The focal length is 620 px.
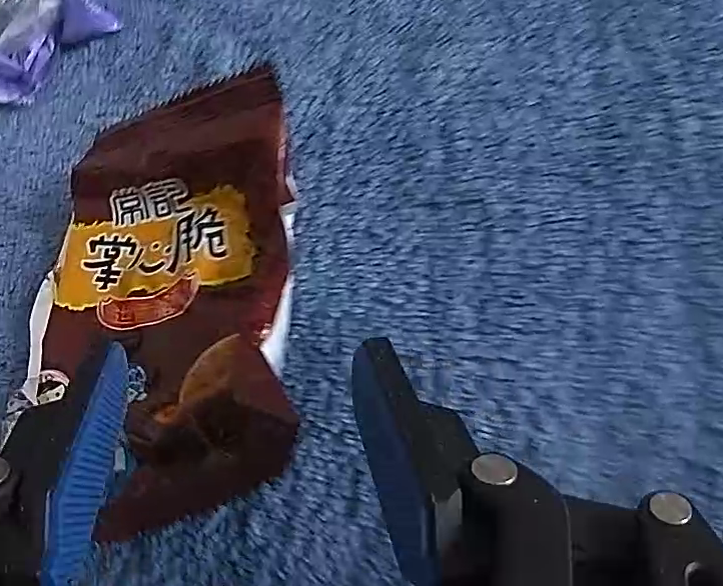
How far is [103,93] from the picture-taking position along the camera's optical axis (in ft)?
0.685

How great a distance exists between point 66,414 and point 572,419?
0.328 feet

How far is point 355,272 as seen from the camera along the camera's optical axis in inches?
6.07

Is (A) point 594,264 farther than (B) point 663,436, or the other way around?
(A) point 594,264

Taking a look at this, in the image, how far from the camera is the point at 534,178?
154mm

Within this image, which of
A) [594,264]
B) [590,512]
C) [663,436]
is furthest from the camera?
[594,264]

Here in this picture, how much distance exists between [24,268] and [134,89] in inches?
3.06

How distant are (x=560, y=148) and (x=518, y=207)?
2.2cm

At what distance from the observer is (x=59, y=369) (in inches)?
5.92

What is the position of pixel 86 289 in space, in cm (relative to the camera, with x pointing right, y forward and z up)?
(-7.6, 16.1, 0.0)

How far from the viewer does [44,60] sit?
0.721ft

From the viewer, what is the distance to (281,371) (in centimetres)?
14.6

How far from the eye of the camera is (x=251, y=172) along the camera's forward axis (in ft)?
0.528

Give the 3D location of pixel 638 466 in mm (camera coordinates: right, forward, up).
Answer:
(60, 119, -38)

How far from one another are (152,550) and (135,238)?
86 millimetres

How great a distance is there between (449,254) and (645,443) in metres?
0.066

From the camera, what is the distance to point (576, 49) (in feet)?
0.551

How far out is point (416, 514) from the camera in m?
0.081

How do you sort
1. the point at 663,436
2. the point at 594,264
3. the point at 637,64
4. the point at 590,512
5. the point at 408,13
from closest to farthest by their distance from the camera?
the point at 590,512, the point at 663,436, the point at 594,264, the point at 637,64, the point at 408,13

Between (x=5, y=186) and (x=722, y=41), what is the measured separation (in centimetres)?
25.6

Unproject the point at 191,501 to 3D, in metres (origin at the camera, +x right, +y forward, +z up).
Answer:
(-0.037, 0.133, -0.049)

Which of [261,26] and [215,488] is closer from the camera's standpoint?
[215,488]

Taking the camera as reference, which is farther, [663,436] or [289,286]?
[289,286]
